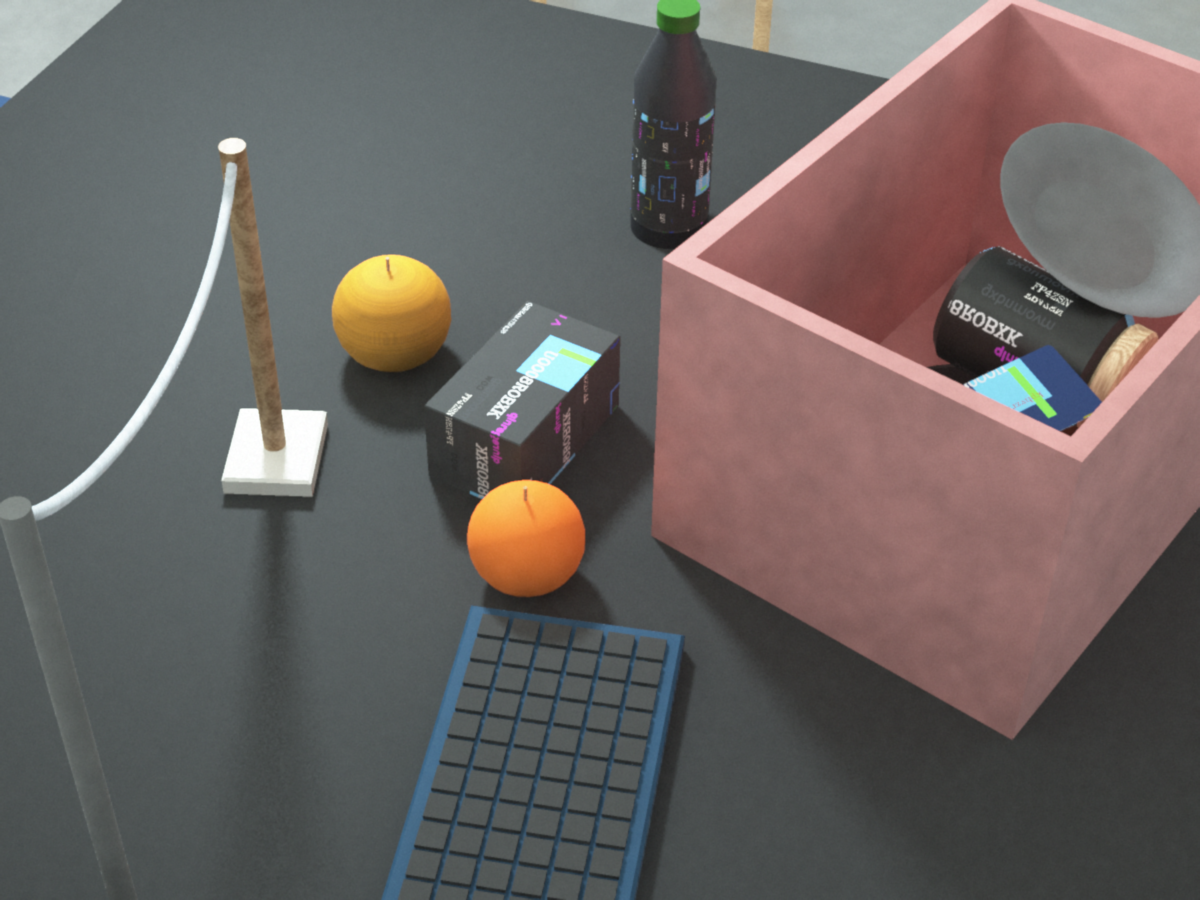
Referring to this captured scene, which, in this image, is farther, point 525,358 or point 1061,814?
point 525,358

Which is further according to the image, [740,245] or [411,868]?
[740,245]

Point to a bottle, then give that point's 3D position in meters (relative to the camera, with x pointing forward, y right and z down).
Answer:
(672, 130), at (1.369, 0.051, -0.226)

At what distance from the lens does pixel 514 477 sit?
1.22 metres

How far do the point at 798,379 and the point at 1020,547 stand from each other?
0.15 m

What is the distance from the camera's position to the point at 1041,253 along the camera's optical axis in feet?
3.73

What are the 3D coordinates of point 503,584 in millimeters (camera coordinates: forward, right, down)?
(1156, -58, 80)

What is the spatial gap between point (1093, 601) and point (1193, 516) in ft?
0.53

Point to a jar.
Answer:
[1030, 318]

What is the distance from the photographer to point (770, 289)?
1.17 metres

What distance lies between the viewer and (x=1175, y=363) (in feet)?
3.36

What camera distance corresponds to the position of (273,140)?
154.0 cm

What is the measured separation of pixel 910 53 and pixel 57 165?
2.14 meters

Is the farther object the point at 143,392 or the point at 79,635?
the point at 143,392

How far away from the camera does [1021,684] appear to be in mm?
1077

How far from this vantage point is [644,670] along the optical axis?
1.12m

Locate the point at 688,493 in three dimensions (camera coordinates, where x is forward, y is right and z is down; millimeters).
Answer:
(1176, 54, 26)

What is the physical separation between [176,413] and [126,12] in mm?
533

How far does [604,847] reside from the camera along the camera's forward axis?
3.395ft
